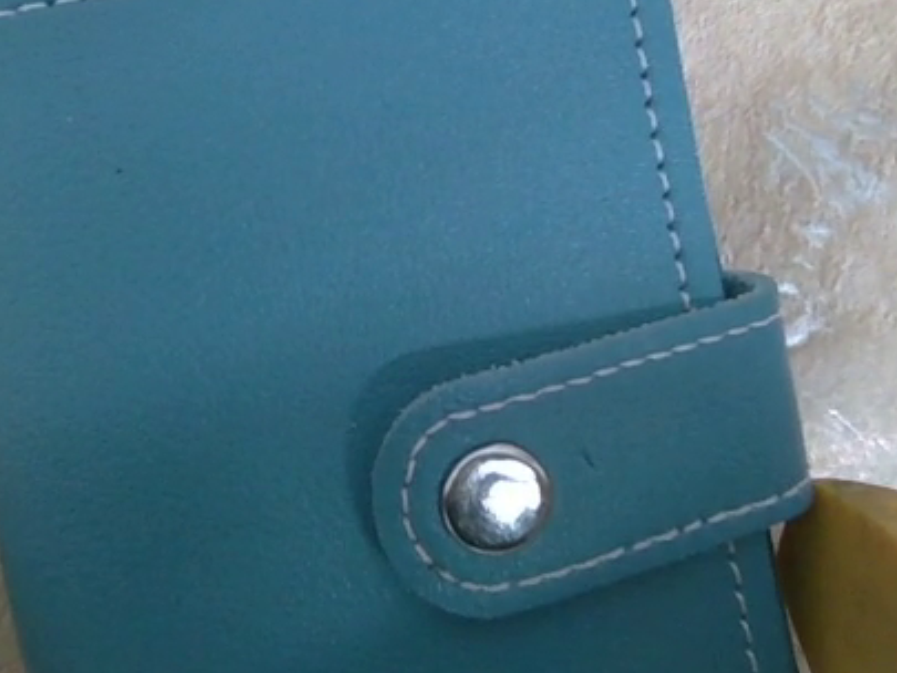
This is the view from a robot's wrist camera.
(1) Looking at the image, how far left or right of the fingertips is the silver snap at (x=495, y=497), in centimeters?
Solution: right: 1.2 centimeters
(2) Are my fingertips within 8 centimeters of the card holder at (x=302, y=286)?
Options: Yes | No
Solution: Yes
